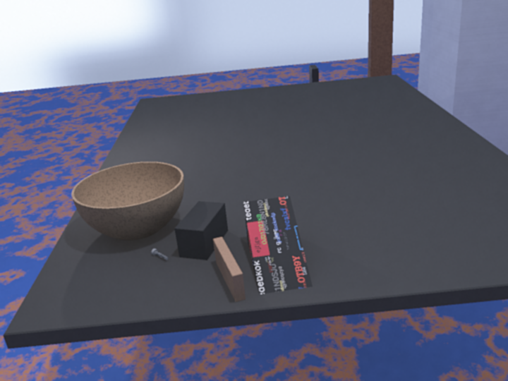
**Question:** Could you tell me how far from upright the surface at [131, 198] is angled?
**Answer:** roughly 40 degrees

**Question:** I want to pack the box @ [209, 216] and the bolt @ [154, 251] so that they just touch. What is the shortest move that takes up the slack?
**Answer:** roughly 0.020 m

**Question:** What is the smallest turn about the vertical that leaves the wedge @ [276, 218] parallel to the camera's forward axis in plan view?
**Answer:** roughly 5 degrees

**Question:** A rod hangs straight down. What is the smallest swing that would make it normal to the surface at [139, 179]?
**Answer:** roughly 73 degrees

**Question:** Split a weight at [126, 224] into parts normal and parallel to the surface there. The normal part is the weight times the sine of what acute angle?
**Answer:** roughly 19 degrees

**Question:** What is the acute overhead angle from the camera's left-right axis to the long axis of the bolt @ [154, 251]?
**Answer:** roughly 44 degrees

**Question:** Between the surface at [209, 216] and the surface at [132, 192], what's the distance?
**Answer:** roughly 0.256 m

